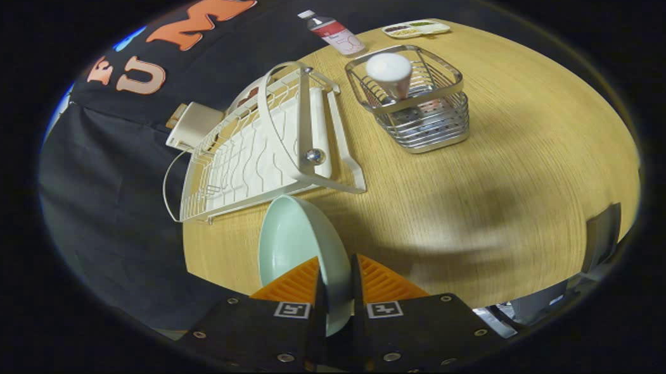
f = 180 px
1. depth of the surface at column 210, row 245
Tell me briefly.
Its depth is about 14.2 inches.
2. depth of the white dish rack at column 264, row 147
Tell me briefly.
Its depth is about 13.3 inches.
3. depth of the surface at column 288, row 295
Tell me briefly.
Its depth is about 3.3 inches.
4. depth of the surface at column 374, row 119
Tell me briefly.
Its depth is about 9.1 inches.
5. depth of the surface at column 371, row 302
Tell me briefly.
Its depth is about 3.0 inches.
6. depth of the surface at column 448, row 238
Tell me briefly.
Its depth is about 5.9 inches.
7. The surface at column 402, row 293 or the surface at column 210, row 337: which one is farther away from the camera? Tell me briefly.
The surface at column 402, row 293 is farther.
